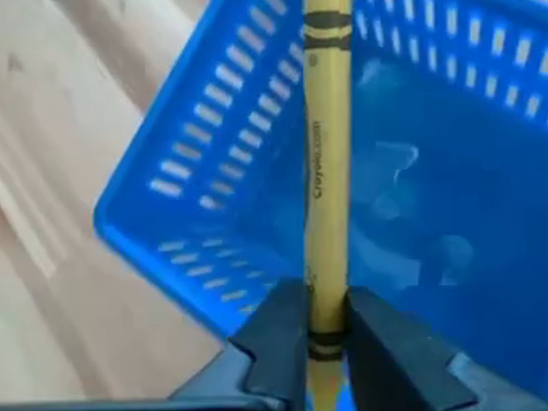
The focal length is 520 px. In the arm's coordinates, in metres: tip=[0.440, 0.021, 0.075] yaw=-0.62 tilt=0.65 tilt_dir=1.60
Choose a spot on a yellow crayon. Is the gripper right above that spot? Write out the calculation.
Yellow crayon: at (324, 166)
Going straight down, the gripper lands at: (411, 300)
Error right in the picture ≈ 0.004 m
Error up in the picture ≈ 0.025 m
Picture right, in the arm's axes = (cos(yaw), sin(yaw)) = (cos(-0.62), sin(-0.62)) = (0.814, -0.581)
Picture up, in the arm's axes = (-sin(yaw), cos(yaw)) = (0.581, 0.814)
Move = error right × picture right + error up × picture up = 0.004 × (0.814, -0.581) + 0.025 × (0.581, 0.814) = (0.018, 0.018) m
Target = tip + move = (0.440, 0.021) + (0.018, 0.018) = (0.458, 0.039) m
Length of the move = √(0.018² + 0.018²) = 0.025 m
Lined up (within 0.02 m)? 0.025 ≥ 0.02, so no
